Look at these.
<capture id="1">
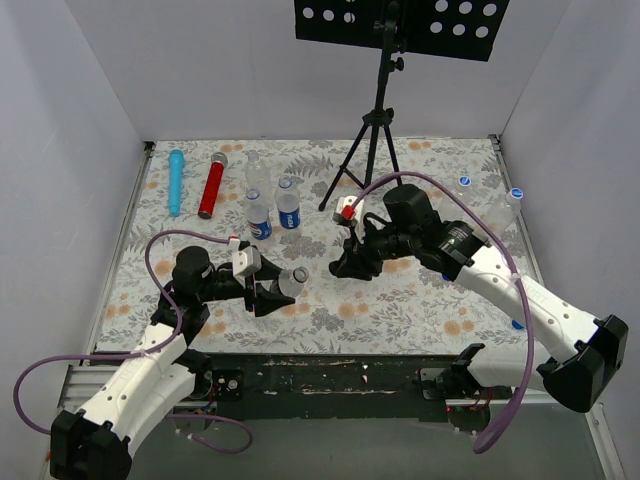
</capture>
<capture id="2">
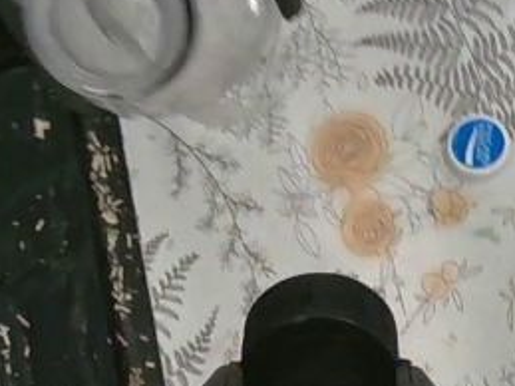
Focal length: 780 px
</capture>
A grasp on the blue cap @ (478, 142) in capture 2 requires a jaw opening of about 1 in.
